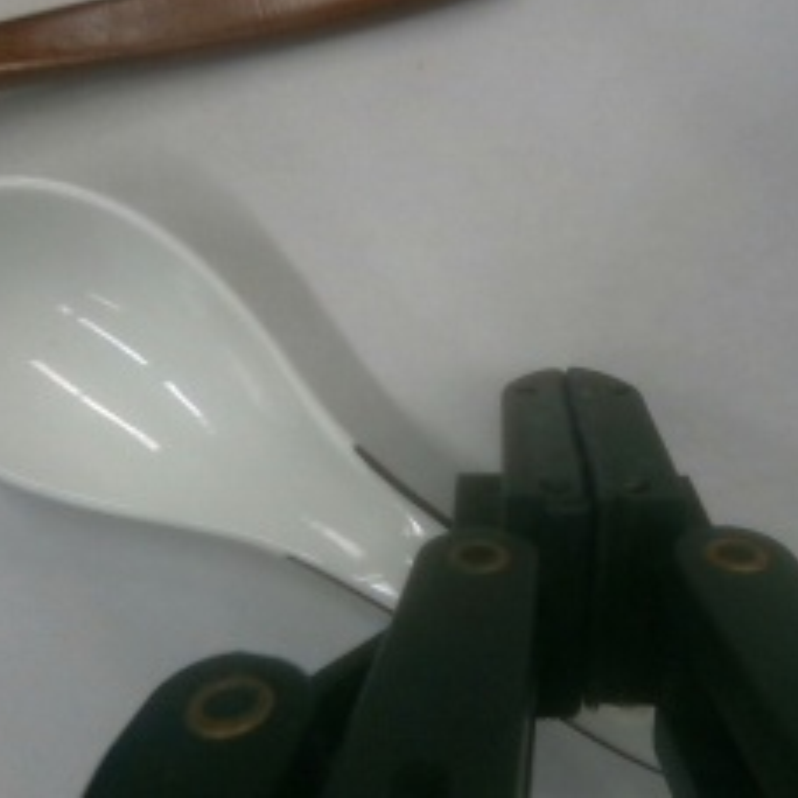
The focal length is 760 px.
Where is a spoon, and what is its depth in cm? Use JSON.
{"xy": [71, 351], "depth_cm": 9.4}
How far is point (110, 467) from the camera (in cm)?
9.4
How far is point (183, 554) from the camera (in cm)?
11.8
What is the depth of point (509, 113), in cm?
12.2
